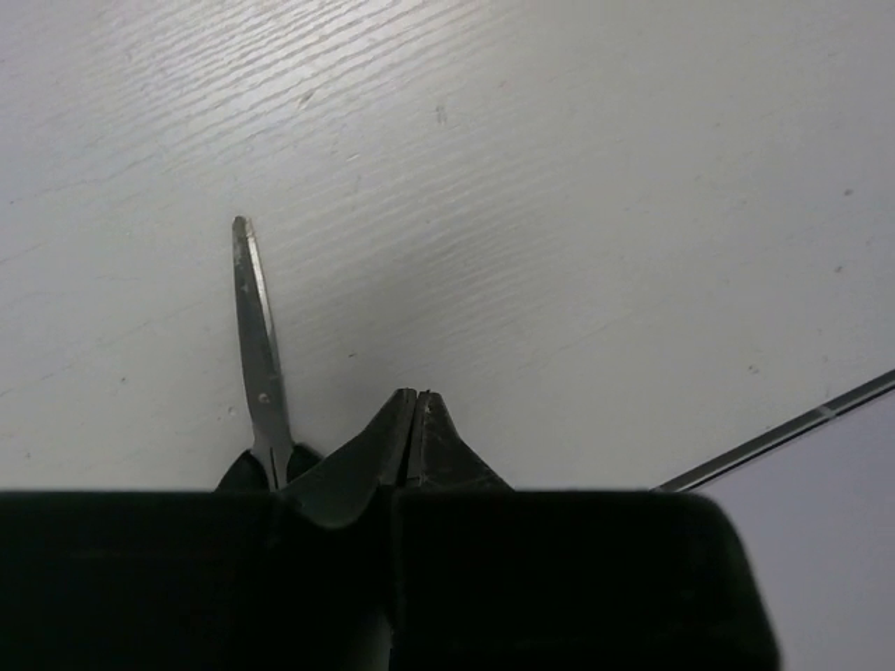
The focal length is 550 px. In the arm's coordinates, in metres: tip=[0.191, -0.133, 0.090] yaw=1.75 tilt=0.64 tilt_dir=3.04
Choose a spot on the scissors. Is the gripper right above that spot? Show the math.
Scissors: at (274, 460)
Going straight down, the gripper lands at: (385, 329)
Offset right in the image ≈ -0.048 m
Offset up in the image ≈ -0.054 m
Image right, in the arm's axes = (cos(yaw), sin(yaw)) = (cos(1.75), sin(1.75)) = (-0.178, 0.984)
Image up, in the arm's axes = (-sin(yaw), cos(yaw)) = (-0.984, -0.178)
Move = offset right × image right + offset up × image up = -0.048 × (-0.178, 0.984) + (-0.054) × (-0.984, -0.178) = (0.062, -0.038) m
New position = tip + move = (0.191, -0.133) + (0.062, -0.038) = (0.253, -0.171) m
Distance to move = √(0.062² + (-0.038)²) = 0.073 m
Lined up (within 0.02 m)? 0.073 ≥ 0.02, so no
